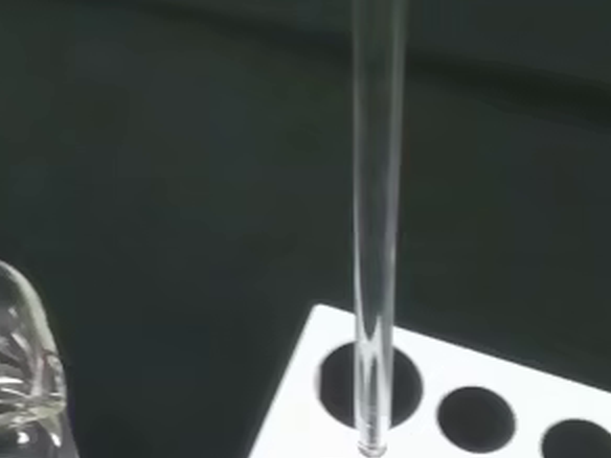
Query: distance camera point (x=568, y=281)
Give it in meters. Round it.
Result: About 0.50 m.
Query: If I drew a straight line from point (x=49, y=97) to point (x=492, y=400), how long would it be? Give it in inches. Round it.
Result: About 11 in.
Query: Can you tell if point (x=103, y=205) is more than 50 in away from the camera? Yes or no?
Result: No.
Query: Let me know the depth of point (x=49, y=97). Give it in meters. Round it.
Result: About 0.57 m.
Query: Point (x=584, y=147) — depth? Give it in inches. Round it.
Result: About 21 in.
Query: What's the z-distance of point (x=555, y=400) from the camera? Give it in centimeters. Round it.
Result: About 37 cm.
